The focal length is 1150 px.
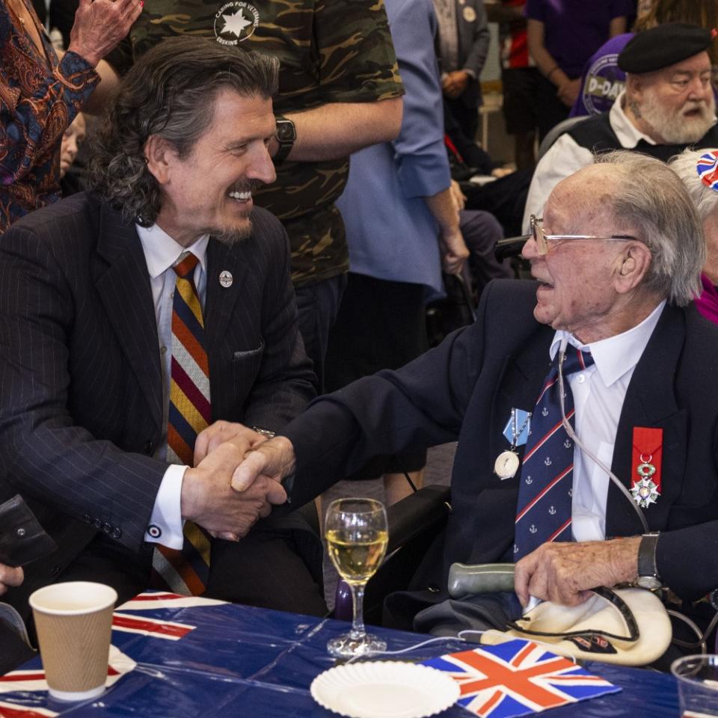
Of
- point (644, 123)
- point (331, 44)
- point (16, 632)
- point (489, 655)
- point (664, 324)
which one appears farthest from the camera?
point (644, 123)

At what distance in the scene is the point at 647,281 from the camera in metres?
2.27

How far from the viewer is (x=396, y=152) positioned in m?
3.70

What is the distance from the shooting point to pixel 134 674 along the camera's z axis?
154 cm

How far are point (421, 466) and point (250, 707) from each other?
90.0 inches

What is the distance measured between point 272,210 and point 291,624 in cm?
152

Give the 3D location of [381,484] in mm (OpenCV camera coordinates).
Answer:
(90, 495, 4531)

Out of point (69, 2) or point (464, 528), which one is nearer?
point (464, 528)

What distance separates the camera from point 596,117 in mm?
4324

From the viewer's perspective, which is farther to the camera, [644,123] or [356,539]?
[644,123]

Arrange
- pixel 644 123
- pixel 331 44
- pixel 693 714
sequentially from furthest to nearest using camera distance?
pixel 644 123, pixel 331 44, pixel 693 714

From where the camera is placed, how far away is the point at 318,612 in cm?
234

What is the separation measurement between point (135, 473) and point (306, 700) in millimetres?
864

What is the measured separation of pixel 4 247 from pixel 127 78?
434mm

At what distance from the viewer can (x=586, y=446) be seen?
2.22 m

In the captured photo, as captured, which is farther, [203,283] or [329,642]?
[203,283]

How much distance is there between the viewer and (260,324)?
2.61 m

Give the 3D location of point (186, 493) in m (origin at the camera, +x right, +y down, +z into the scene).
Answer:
(-0.33, 0.26, 2.23)

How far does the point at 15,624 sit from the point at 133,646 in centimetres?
40

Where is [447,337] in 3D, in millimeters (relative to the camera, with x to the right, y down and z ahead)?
(194, -47, 2514)

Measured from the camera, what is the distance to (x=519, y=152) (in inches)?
328

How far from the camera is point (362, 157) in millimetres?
3723

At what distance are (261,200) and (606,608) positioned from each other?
1.52 meters
